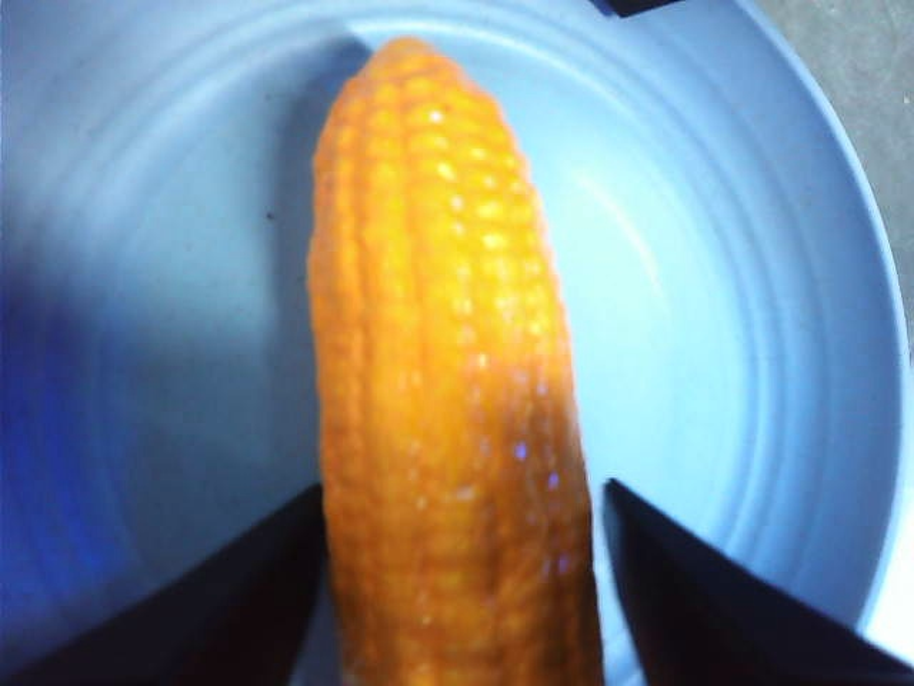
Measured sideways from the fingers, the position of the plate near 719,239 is 7 cm to the right.
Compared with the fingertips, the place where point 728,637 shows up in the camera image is lower.
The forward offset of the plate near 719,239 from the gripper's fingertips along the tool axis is 8 cm.
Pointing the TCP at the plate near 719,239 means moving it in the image up.
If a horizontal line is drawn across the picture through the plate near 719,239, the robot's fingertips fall below it.
